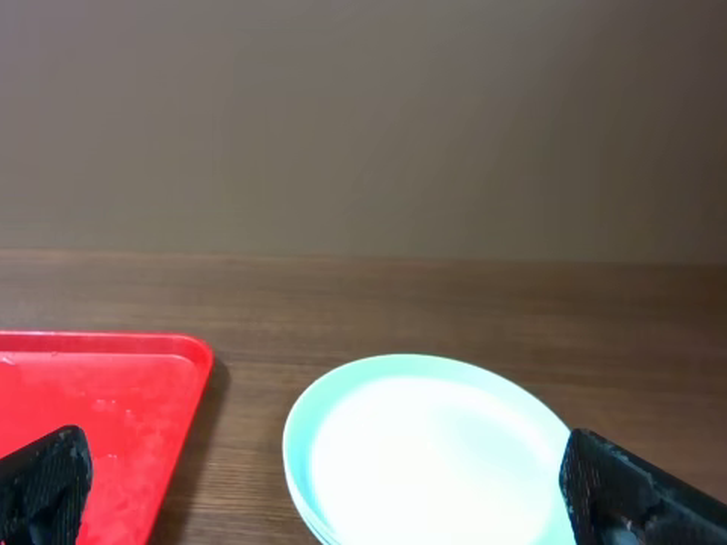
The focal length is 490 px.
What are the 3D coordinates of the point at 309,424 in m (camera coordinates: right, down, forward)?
(-0.036, 0.101, 0.325)

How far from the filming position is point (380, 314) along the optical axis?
0.50m

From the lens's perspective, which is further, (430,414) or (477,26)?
(477,26)

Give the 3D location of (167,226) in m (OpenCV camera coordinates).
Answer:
(-0.250, -0.059, 0.609)

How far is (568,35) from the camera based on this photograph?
0.52 m

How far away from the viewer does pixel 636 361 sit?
1.469 ft

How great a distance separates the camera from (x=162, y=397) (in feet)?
1.21

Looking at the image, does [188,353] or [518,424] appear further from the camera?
[188,353]

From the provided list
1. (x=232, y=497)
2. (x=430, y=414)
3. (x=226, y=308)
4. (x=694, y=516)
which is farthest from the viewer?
(x=226, y=308)

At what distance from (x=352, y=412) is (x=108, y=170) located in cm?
44.0

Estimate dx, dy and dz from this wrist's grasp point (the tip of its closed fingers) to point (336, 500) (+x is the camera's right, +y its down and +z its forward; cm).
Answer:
(-0.8, 10.1, 19.6)

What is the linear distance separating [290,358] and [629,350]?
1.005ft

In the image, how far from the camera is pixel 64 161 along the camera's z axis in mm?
570

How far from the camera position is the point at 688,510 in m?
0.07

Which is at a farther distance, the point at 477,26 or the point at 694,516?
the point at 477,26

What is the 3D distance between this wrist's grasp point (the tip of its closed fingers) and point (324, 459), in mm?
236

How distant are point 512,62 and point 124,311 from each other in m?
0.48

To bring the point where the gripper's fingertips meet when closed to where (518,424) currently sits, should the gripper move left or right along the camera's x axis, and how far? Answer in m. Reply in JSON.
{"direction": "right", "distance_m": 0.114}

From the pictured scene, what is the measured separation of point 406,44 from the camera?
51.8 centimetres

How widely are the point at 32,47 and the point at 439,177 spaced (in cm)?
48.0

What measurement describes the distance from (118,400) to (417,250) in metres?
0.39

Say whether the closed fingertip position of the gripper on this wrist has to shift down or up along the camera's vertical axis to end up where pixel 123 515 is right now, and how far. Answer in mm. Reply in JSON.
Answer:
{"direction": "down", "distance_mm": 108}

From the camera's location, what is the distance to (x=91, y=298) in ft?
1.66

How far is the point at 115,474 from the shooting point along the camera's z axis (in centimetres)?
30.2

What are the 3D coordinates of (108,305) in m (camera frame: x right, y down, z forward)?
(-0.268, 0.034, 0.497)

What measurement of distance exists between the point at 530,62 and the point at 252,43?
0.30m

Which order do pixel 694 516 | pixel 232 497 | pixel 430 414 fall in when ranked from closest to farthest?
pixel 694 516
pixel 232 497
pixel 430 414
